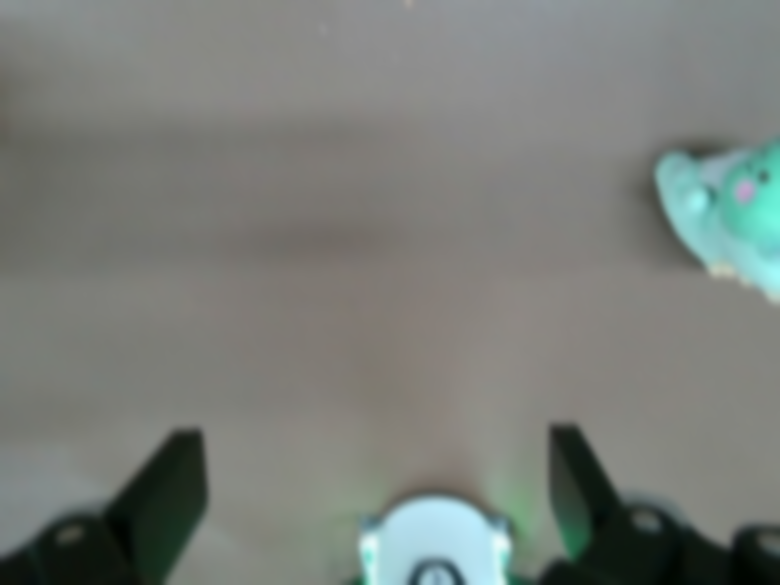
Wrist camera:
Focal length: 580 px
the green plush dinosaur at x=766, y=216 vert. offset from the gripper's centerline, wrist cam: 36 mm up
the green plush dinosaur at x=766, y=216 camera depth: 423 mm
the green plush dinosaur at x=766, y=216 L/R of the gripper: right
